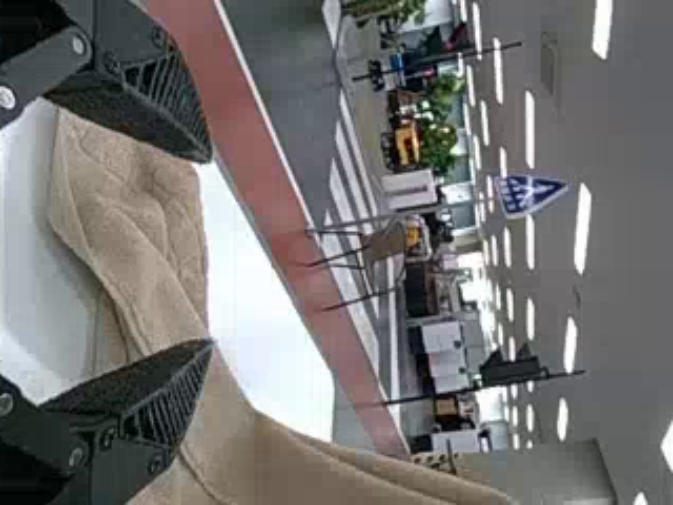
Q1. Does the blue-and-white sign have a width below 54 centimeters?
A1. yep

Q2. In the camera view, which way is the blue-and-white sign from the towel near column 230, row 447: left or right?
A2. right

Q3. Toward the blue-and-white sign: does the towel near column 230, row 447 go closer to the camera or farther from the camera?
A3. farther

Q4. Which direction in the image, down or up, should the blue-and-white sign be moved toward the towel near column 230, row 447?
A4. down

